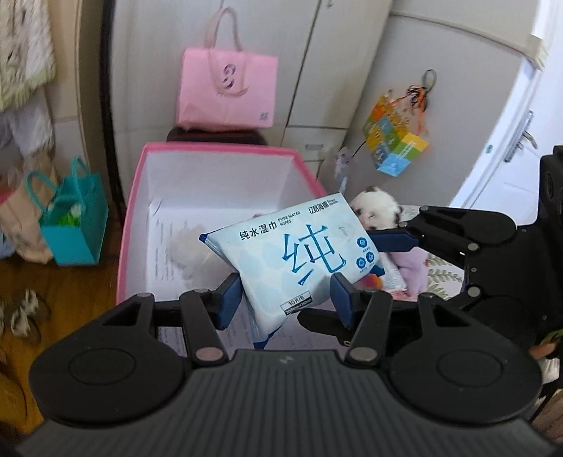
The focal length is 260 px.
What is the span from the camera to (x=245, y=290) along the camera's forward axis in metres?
0.139

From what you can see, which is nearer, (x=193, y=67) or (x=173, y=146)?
(x=173, y=146)

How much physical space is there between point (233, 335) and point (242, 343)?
0.013 meters

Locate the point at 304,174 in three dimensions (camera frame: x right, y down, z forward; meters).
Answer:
(0.026, -0.054, 0.331)

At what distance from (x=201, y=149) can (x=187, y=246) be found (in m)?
0.120

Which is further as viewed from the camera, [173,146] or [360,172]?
[360,172]

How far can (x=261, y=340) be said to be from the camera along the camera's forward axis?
13.7cm

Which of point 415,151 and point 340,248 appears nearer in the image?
point 340,248

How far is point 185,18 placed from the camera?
60.2 cm

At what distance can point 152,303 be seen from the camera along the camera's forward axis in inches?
3.31

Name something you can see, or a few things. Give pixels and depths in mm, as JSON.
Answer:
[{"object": "open box", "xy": [217, 155], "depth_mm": 317}]

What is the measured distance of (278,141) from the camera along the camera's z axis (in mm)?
1112

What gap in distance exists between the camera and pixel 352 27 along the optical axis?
0.830 metres

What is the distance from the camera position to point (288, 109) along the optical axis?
3.332 feet

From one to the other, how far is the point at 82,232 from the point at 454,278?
3.115ft

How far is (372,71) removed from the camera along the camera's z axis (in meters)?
1.027

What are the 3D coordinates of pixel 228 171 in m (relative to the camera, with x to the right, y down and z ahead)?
(-0.074, -0.060, 0.339)

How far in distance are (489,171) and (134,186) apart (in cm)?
96.7
